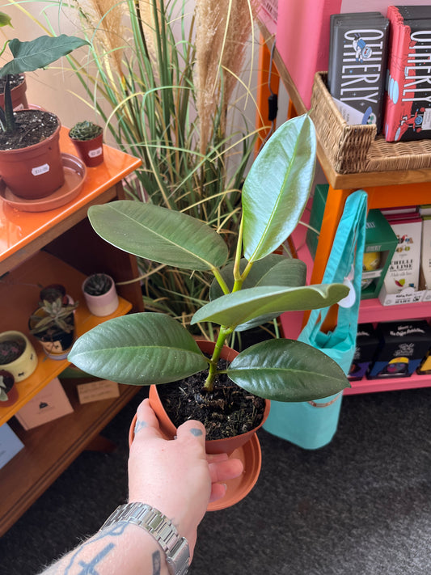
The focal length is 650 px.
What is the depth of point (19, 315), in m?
1.164
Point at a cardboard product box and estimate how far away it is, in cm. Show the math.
Pixel: (372, 247)
Opposite edges: (313, 197), (386, 269)
Apparent size = √((386 - 313)² + (269 - 197)²) = 103 px
Real size ≈ 17.6 cm
Distance = focal length · real size / apparent size = 650 · 17.6 / 103 = 111.1 cm
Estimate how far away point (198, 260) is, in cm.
76.2
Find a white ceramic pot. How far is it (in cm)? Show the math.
Pixel: (102, 301)
Opposite edges: (86, 302), (117, 298)
Apparent size = √((117 - 86)² + (302 - 298)²) = 31 px
Real size ≈ 5.8 cm
Distance = focal length · real size / apparent size = 650 · 5.8 / 31 = 121.6 cm
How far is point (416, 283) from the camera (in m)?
1.147
